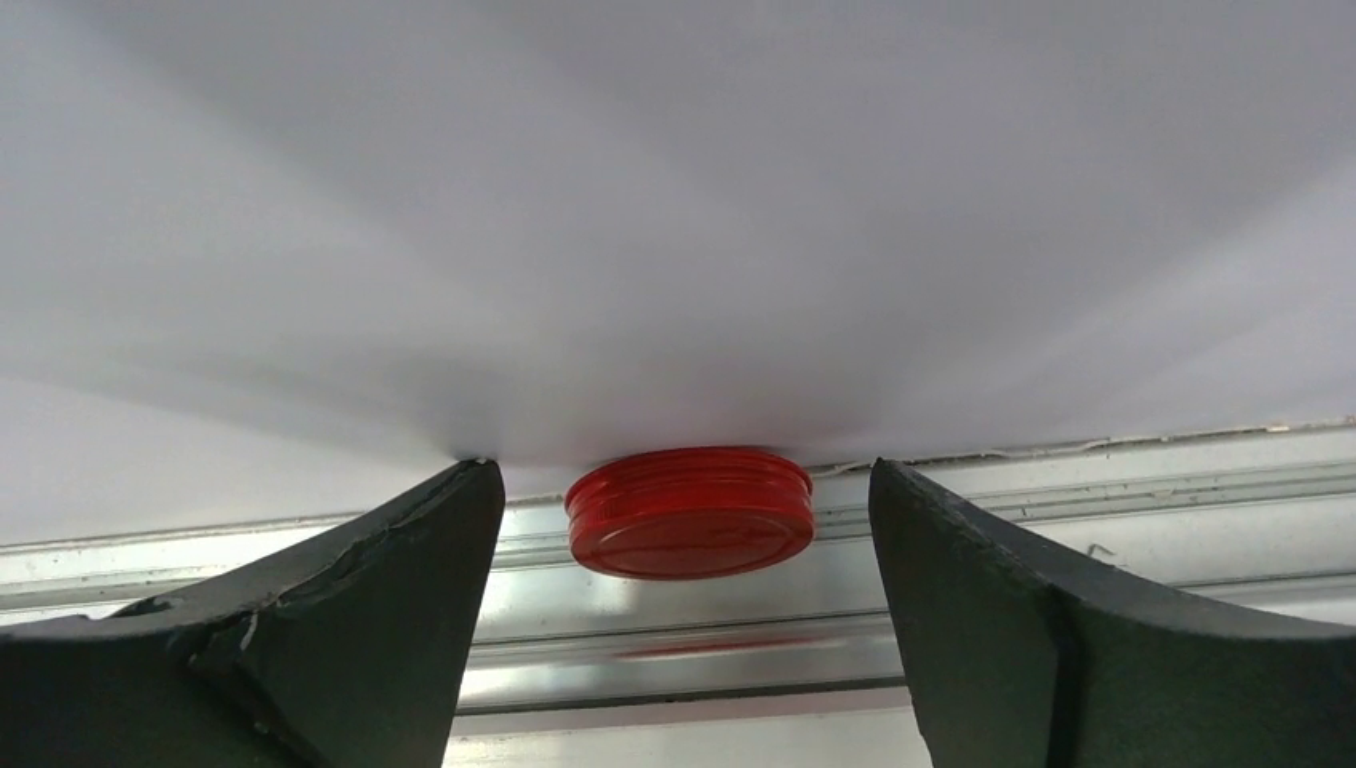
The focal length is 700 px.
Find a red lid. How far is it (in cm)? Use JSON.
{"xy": [689, 512], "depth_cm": 14.3}
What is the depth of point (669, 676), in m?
0.170
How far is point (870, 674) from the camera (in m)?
0.167
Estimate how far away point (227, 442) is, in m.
0.127
